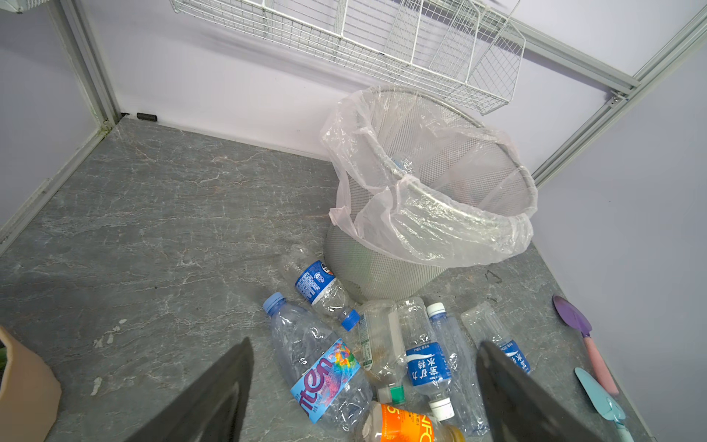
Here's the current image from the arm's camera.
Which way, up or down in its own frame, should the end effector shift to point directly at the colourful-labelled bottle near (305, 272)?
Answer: down
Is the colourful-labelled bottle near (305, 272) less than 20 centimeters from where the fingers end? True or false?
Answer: false
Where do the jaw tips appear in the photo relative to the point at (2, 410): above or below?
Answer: above
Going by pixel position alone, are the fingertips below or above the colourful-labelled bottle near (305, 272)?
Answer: below
